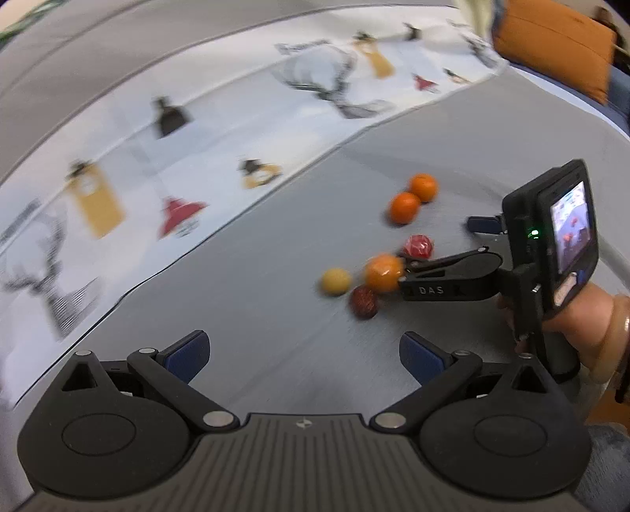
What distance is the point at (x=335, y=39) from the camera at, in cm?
Close to 46 cm.
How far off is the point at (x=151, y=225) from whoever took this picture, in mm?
Approximately 387 mm.
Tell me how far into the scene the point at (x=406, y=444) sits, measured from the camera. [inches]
Depth: 2 in.
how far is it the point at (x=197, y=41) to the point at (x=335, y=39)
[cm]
28 cm
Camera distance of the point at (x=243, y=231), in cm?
Close to 36 cm.
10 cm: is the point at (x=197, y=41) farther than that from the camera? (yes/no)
yes
